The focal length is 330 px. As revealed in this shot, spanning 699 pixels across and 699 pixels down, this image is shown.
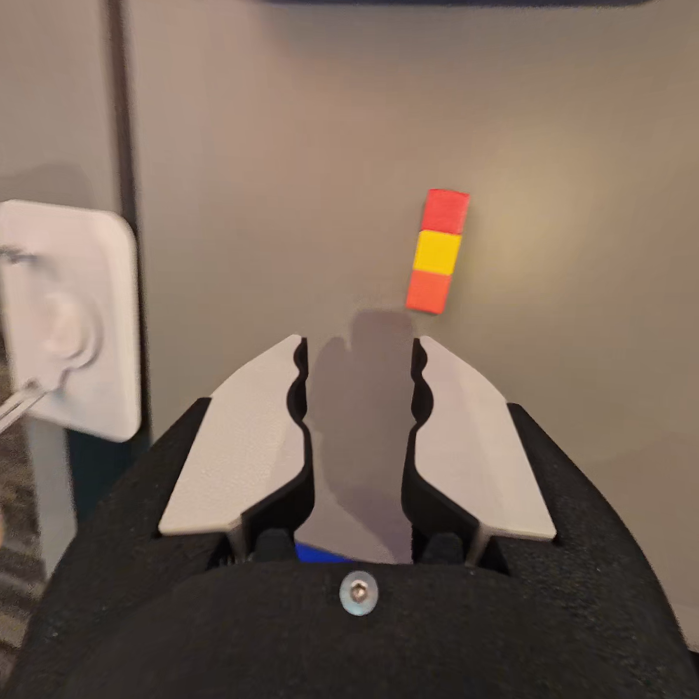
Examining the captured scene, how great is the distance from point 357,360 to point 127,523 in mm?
216

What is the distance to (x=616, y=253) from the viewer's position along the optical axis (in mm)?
209

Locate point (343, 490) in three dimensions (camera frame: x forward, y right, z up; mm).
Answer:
(298, -5, -129)

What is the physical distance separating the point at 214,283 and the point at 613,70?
30.9 cm

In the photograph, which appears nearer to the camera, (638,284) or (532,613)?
(532,613)

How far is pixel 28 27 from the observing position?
29.8cm

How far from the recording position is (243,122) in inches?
10.30

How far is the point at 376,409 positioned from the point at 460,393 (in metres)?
0.184

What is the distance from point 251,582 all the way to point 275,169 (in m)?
0.277

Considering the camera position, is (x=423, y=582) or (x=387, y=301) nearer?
(x=423, y=582)

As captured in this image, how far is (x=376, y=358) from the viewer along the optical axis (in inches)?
10.52

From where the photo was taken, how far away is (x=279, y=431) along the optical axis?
0.082 metres

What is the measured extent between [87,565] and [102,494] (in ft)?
1.415

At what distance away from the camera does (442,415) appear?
87 millimetres

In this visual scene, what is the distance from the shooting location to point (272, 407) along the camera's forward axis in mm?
90

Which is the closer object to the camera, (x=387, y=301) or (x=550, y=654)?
(x=550, y=654)

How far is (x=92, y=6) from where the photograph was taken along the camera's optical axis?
10.96 inches

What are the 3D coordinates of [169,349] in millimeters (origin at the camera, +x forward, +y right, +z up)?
(322, -171, -1)

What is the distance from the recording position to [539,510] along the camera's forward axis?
6.3 centimetres

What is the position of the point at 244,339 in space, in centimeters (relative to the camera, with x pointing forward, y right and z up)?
(29.8, -9.3, 0.8)

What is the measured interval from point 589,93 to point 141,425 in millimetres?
457
